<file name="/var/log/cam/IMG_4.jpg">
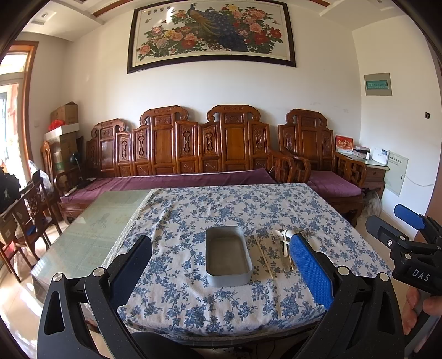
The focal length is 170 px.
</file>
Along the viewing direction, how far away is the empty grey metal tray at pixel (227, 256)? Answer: 50.4 centimeters.
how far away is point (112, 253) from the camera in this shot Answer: 48.7 centimeters.
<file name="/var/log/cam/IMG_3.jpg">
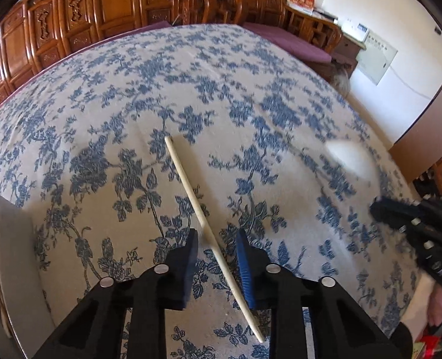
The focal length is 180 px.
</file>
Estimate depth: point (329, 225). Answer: 14.7 centimeters.
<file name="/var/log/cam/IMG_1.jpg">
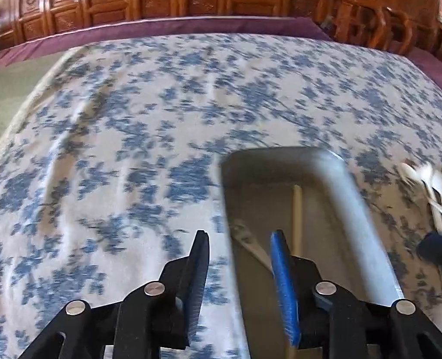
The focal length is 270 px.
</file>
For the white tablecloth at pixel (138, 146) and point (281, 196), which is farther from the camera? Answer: The white tablecloth at pixel (138, 146).
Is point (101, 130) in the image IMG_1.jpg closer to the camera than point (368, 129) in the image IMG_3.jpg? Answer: No.
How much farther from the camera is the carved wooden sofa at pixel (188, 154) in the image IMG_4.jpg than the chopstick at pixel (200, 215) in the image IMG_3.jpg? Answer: 147.5 centimeters.
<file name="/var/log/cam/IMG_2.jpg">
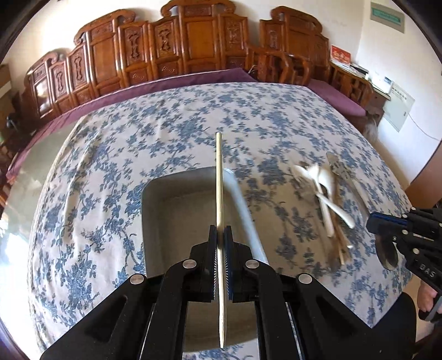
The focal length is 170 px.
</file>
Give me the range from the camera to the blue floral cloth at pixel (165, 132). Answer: 36.2 centimeters.
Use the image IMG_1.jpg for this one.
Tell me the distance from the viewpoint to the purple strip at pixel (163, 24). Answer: 97.4 centimeters.
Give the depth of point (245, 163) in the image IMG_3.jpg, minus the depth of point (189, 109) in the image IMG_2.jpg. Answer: -26.0 centimeters.
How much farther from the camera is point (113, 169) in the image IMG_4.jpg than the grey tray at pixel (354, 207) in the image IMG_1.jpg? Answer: 139.7 centimeters.
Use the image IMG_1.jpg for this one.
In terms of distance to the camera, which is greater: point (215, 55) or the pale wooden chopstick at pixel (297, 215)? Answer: Point (215, 55).
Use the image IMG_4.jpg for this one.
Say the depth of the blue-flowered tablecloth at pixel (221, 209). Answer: 77.4 centimeters.
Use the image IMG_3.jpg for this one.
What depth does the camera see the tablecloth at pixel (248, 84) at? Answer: 23.9 centimeters.
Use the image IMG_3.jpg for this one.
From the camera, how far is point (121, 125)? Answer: 17.6 centimeters.
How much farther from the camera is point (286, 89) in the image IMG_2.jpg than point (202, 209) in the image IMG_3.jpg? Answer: 42.1 centimeters.
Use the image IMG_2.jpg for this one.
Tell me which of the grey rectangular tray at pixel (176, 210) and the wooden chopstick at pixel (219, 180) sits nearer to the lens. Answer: The wooden chopstick.
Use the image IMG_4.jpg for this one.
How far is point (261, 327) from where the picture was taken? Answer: 29.3 centimeters.
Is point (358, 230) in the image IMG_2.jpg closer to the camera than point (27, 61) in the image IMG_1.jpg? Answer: Yes.
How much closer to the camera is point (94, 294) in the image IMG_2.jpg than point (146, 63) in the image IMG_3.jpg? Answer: 9.4 centimeters.
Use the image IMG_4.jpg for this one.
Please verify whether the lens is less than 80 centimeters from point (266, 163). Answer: No.
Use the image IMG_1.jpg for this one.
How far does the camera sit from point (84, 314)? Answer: 6.7 centimeters.
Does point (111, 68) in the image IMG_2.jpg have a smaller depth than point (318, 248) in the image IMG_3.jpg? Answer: No.
